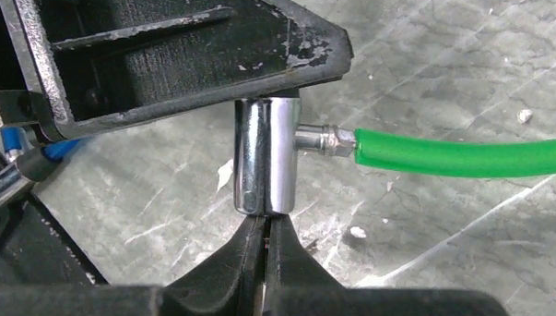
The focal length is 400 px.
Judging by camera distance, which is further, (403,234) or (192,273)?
(403,234)

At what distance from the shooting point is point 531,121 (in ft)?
0.584

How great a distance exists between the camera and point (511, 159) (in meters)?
0.124

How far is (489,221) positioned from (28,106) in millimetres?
183

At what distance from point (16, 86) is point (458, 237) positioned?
0.182 metres

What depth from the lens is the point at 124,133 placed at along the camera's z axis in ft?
0.938

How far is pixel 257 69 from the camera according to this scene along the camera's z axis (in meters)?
0.116

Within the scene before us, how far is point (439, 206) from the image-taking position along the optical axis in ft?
0.623

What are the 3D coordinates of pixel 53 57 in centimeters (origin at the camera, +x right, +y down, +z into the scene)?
(-5.8, -2.6, 10.5)

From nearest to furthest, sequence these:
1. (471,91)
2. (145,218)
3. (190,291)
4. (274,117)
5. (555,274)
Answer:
(190,291)
(274,117)
(555,274)
(471,91)
(145,218)

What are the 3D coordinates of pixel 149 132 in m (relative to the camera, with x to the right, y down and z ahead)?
(-0.088, -0.017, 0.276)

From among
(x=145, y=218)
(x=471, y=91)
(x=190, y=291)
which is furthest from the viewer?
(x=145, y=218)

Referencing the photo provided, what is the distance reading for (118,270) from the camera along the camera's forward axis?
0.272m

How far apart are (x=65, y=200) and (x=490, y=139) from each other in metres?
0.290

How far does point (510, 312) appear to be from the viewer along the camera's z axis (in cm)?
17.1

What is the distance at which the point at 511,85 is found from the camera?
0.184 meters

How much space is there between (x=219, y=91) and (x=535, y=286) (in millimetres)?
157

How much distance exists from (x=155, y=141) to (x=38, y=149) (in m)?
0.097

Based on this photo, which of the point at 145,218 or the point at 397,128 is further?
the point at 145,218

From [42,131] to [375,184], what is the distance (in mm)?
150

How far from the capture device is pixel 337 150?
0.131 metres

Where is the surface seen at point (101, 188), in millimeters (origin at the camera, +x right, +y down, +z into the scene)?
(-127, 22, 288)

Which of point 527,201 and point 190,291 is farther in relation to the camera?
point 527,201
